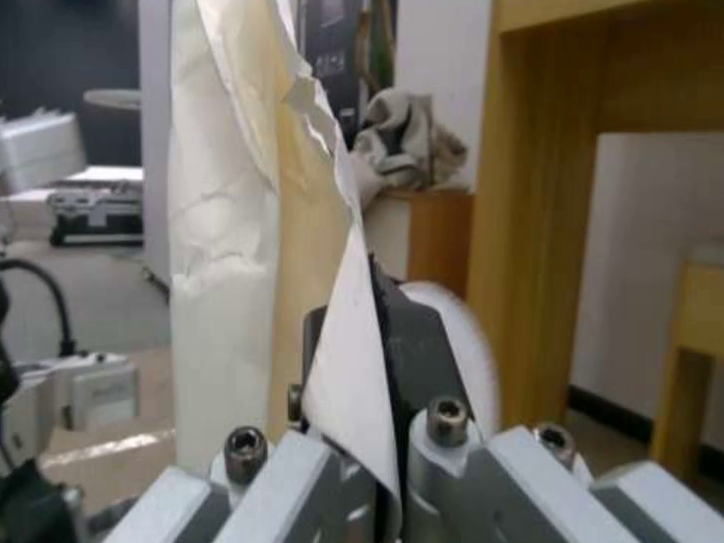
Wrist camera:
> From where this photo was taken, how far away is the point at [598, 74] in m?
roughly 1.157 meters
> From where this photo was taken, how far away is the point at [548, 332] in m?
roughly 1.183 meters
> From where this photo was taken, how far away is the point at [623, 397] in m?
roughly 1.253 meters
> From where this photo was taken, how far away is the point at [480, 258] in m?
roughly 1.043 meters
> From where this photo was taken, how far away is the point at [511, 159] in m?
roughly 1.049 meters
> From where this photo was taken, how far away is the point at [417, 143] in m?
roughly 1.204 meters
